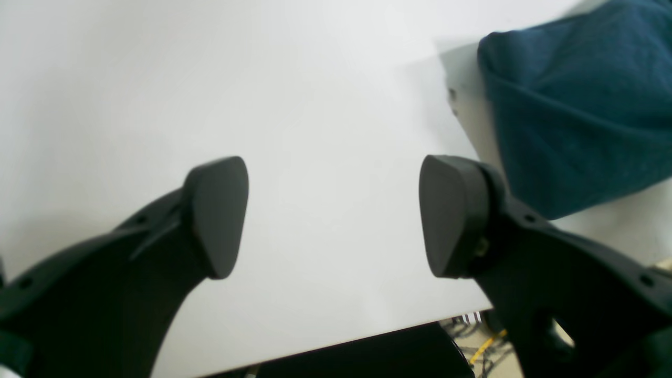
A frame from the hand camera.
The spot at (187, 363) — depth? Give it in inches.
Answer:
The depth is 10.1in.
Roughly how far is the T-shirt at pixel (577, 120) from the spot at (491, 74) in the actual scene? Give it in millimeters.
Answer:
I'd say 76mm.
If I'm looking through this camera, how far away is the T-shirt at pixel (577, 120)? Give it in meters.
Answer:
0.225m, roughly.
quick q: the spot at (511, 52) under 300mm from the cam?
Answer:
yes
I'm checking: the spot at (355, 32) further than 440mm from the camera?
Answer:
no
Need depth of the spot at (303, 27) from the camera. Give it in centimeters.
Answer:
Roughly 24.2cm.
